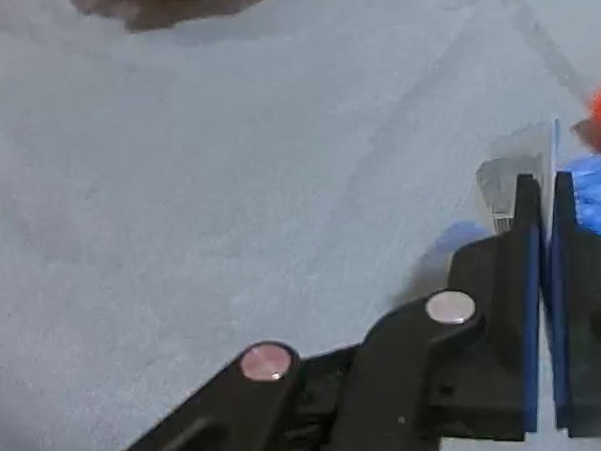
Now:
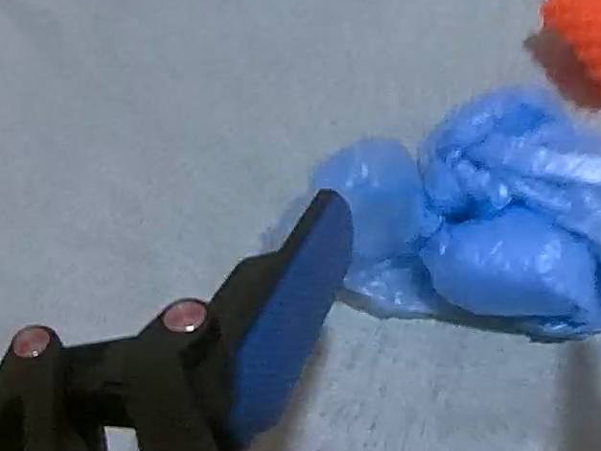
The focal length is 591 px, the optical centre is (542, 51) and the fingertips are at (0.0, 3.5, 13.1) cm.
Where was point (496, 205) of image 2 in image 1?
out of view
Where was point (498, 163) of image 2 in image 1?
[600, 200]
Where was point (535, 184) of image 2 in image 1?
out of view
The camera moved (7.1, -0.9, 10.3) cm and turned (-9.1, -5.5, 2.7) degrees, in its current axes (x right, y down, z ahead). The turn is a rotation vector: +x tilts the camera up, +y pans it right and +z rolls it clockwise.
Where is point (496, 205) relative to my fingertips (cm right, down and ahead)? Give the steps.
In image 1: out of view, so can't triangulate
Depth ≈ 17.7 cm
Right of the camera = (x − centre x) × depth ÷ focal length = (496 − 542) × 17.7 ÷ 591 = -1.4 cm
Down from the camera = (y − centre y) × depth ÷ focal length = (205 − 51) × 17.7 ÷ 591 = 4.6 cm
From the fingertips = (right, down, depth) − fingertips = (-1.4, 4.6, 17.7) − (0.0, 3.5, 13.1) = (-1.4, 1.1, 4.6) cm
If I closed now, would that point be between the fingertips? no
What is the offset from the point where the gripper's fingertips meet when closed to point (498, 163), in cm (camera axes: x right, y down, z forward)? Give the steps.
In image 1: (600, 200)
Lens distortion: small
Without the rotation = (600, 200) rotated by (9.1, 5.5, -2.7) degrees = (660, 100)
Disparity in x = 660 − 498 = 162 px
Pixels from centre = 660 − 542 = 118 px
Depth = (focal length × move right − pixels from centre × move ahead) ÷ disparity = (591 × 7.1 − 118 × 10.3) ÷ 162 = (4196.1 − 1215.4) ÷ 162 = 2980.7 ÷ 162 = 18.4 cm
Right of the camera = (x − centre x) × depth ÷ focal length = (498 − 542) × 18.4 ÷ 591 = -1.4 cm
Down from the camera = (y − centre y) × depth ÷ focal length = (163 − 51) × 18.4 ÷ 591 = 3.5 cm
From the fingertips = (right, down, depth) − fingertips = (-1.4, 3.5, 18.4) − (0.0, 3.5, 13.1) = (-1.4, 0.0, 5.3) cm
If I closed now, would that point be between the fingertips? no
